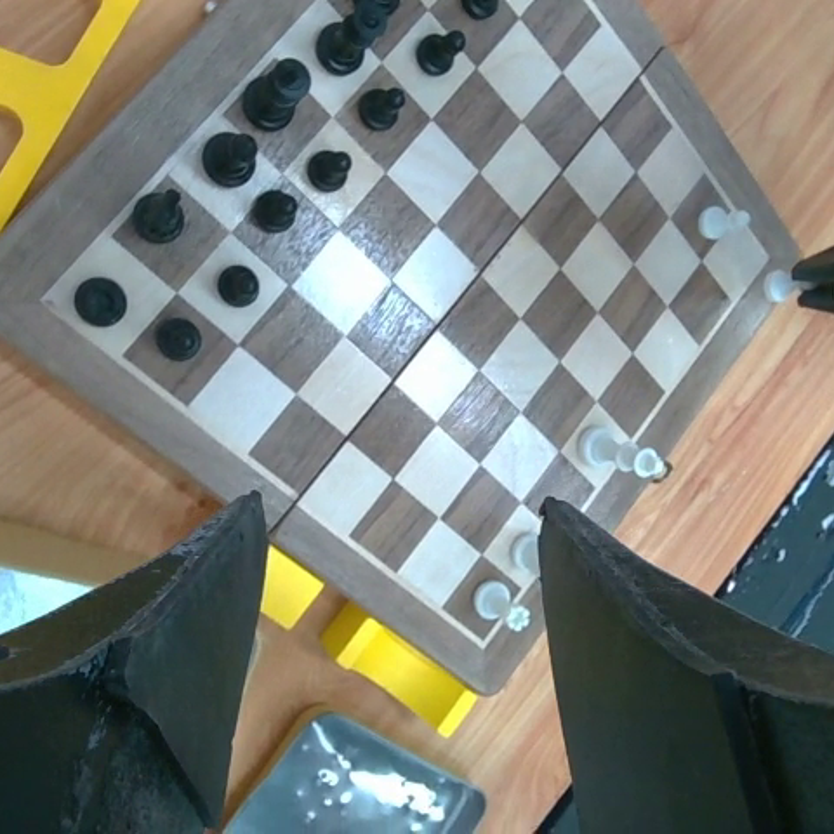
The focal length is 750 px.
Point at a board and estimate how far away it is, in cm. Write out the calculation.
Pixel: (501, 304)
Opposite edges: (174, 61), (675, 441)
Apparent span = sqrt((675 - 174)**2 + (441 - 61)**2) = 629 px
True span ~ 28.6 cm
Distance from the camera = focal length * true span / apparent span = 750 * 28.6 / 629 = 34.1 cm
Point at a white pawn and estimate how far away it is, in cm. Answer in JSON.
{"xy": [603, 450], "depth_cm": 35.3}
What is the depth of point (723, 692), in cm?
6.4
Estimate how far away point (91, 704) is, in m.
0.06
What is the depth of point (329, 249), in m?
0.30
